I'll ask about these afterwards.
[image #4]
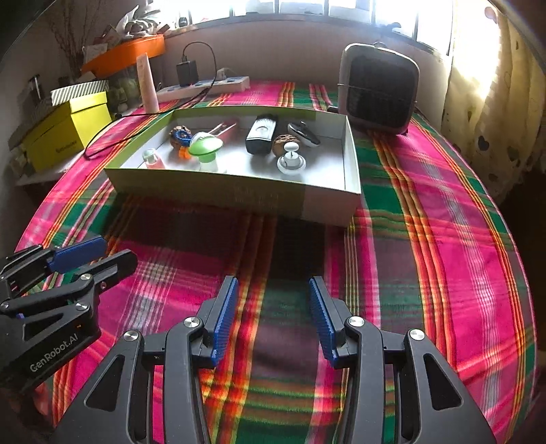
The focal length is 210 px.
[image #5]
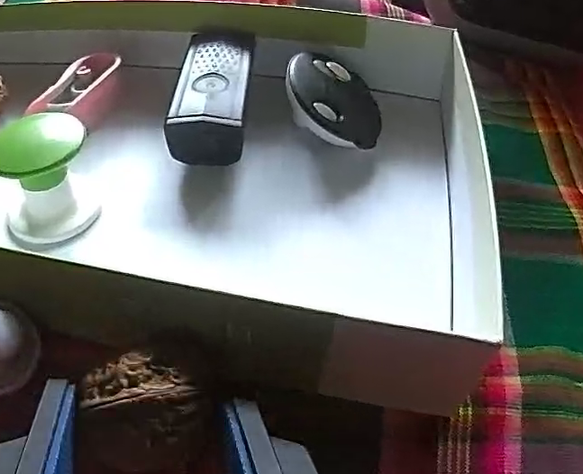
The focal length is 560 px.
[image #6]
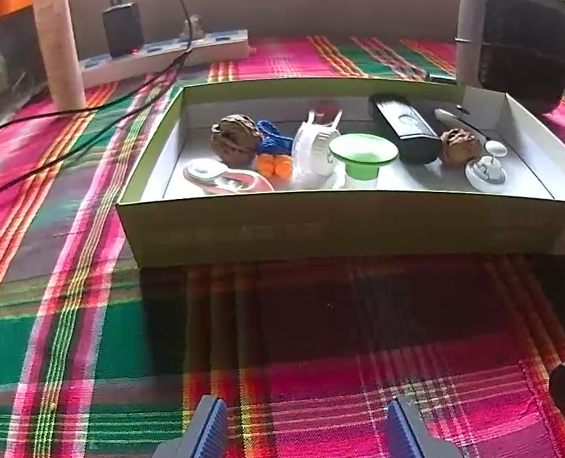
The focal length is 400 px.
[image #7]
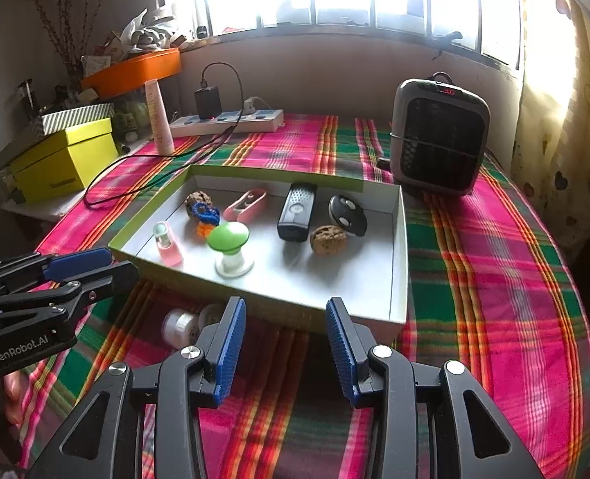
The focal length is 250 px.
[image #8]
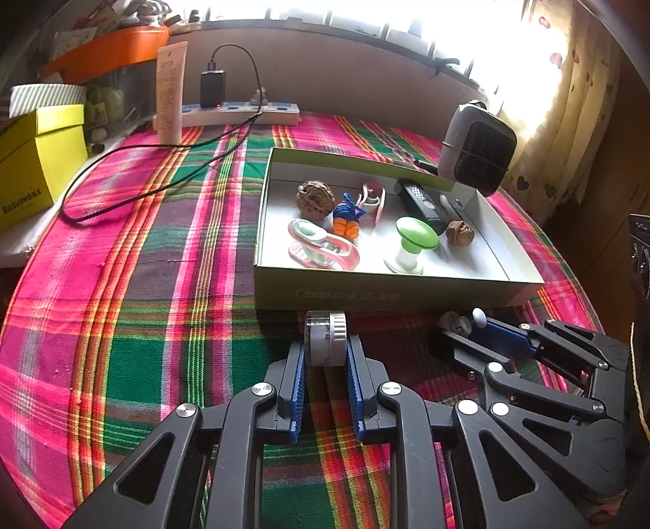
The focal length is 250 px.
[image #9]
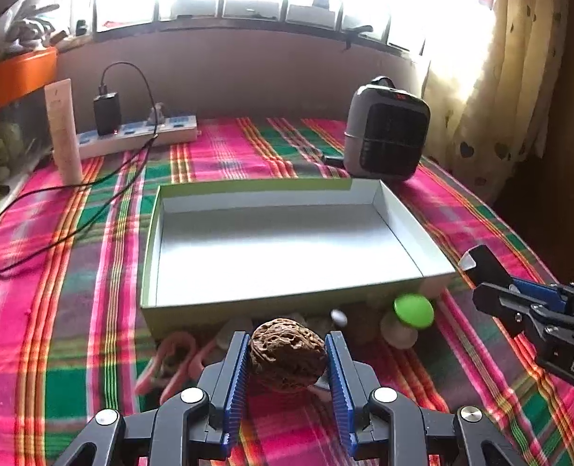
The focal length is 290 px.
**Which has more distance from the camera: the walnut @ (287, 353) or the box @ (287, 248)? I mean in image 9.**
box

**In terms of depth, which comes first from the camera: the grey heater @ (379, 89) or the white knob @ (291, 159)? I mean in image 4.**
white knob

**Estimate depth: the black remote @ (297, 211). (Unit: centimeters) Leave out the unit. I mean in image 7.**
22.1

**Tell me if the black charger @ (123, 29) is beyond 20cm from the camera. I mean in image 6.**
Yes.

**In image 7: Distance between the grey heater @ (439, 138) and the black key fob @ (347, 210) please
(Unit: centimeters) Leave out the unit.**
14.0

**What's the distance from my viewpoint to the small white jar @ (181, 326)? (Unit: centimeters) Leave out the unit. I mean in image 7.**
14.1

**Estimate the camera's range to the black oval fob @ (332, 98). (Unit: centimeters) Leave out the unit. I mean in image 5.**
19.8

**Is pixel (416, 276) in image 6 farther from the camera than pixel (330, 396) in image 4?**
Yes.

